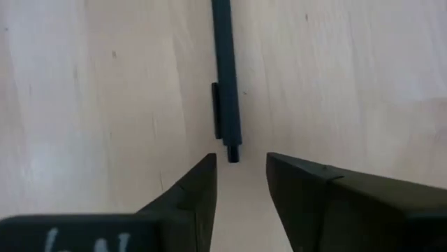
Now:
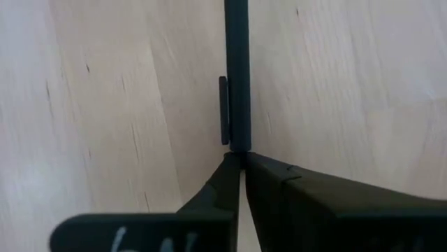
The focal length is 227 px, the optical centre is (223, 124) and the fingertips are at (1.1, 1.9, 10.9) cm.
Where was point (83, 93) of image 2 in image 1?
[108, 79]
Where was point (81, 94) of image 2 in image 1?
[106, 80]
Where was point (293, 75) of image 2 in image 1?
[299, 73]
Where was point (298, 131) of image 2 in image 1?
[300, 124]
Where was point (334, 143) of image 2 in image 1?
[330, 135]
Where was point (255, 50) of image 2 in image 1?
[267, 50]
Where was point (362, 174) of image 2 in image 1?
[353, 163]
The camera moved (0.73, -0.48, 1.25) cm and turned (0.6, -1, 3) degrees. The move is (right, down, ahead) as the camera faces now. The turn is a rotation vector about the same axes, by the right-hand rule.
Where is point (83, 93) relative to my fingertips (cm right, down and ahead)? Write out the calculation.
Same point in image 1: (108, 79)
Lens distortion: small
Corrected for the turn = (108, 79) rotated by (-0.6, 1, -3) degrees = (111, 88)
Disparity in x = 111 - 83 = 28 px
Pixels from centre = 111 - 223 = -112 px
Depth = (focal length × move right - pixels from centre × move ahead) / disparity = (227 × 0.73 - (-112) × 1.25) / 28 = (165.71 - (-140)) / 28 = 305.71 / 28 = 10.9 cm
Right of the camera = (x - centre x) × depth / focal length = (83 - 223) × 10.9 / 227 = -6.7 cm
Down from the camera = (y - centre y) × depth / focal length = (93 - 124) × 10.9 / 227 = -1.5 cm
From the fingertips = (right, down, depth) - fingertips = (-6.7, -1.5, 10.9) - (1.1, 1.9, 10.9) = (-7.8, -3.4, 0.0) cm
Is that point where the fingertips would close? no
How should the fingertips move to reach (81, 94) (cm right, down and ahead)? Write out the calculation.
Same point in image 1: (106, 80)
Lens distortion: small
Corrected for the turn = (106, 80) rotated by (-0.6, 1, -3) degrees = (109, 89)
Disparity in x = 109 - 81 = 28 px
Pixels from centre = 109 - 223 = -114 px
Depth = (focal length × move right - pixels from centre × move ahead) / disparity = (227 × 0.73 - (-114) × 1.25) / 28 = (165.71 - (-142.5)) / 28 = 308.21 / 28 = 11.0 cm
Right of the camera = (x - centre x) × depth / focal length = (81 - 223) × 11.0 / 227 = -6.9 cm
Down from the camera = (y - centre y) × depth / focal length = (94 - 124) × 11.0 / 227 = -1.5 cm
From the fingertips = (right, down, depth) - fingertips = (-6.9, -1.5, 11.0) - (1.1, 1.9, 10.9) = (-8.0, -3.4, 0.1) cm
Is that point where the fingertips would close? no
